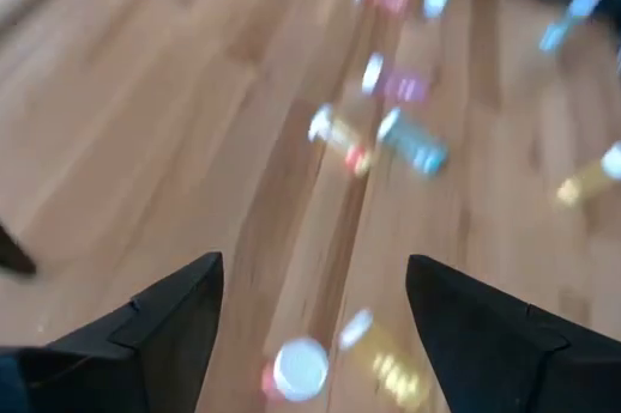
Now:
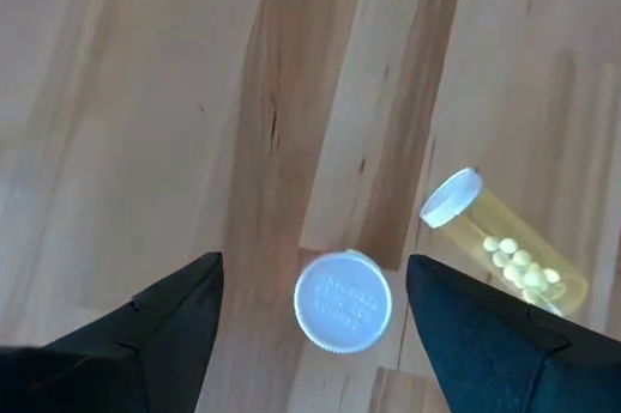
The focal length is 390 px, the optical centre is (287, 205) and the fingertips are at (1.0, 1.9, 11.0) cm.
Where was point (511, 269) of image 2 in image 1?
[390, 378]
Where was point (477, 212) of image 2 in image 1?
[372, 336]
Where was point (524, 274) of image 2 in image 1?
[397, 384]
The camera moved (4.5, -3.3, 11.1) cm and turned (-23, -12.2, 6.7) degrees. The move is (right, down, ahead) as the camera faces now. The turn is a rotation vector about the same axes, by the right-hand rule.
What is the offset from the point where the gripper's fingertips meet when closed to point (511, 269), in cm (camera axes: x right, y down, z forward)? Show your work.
Match in image 1: (390, 378)
Lens distortion: small
Corrected for the turn = (390, 378) rotated by (23, 12.2, -6.7) degrees = (484, 200)
Parallax in y = 200 - 269 = -69 px
Pixels from centre = 200 - 205 = -5 px
Depth = (focal length * move down - pixels from centre * move ahead) / parallax = (390 * (-3.3) - (-5) * 11.1) / (-69) = (-1287 - (-55.5)) / (-69) = -1231.5 / (-69) = 17.8 cm
Right of the camera = (x - centre x) * depth / focal length = (511 - 287) * 17.8 / 390 = 10.2 cm
Down from the camera = (y - centre y) * depth / focal length = (269 - 205) * 17.8 / 390 = 2.9 cm
Offset = (right, down, depth) - fingertips = (10.2, 2.9, 17.8) - (1.0, 1.9, 11.0) = (9.2, 1.0, 6.8) cm
Would closing now pinch that exact spot? no
